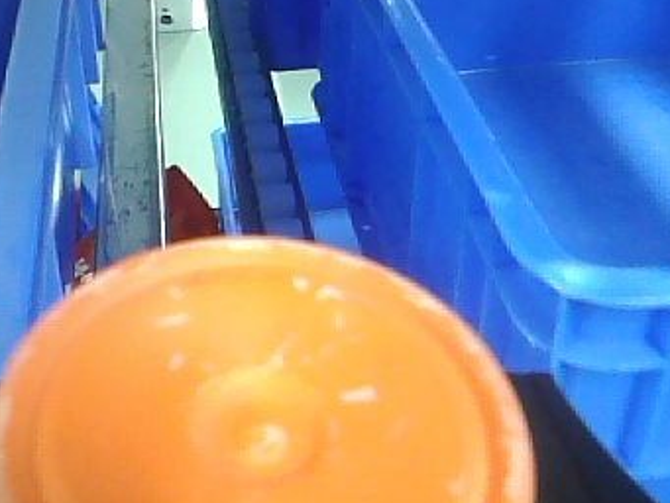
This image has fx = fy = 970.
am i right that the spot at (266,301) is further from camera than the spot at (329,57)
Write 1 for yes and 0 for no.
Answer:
0
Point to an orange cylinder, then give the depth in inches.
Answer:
(260,423), 3 inches
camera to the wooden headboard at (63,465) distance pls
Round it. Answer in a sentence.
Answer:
No wooden headboard in view, so I can't say.
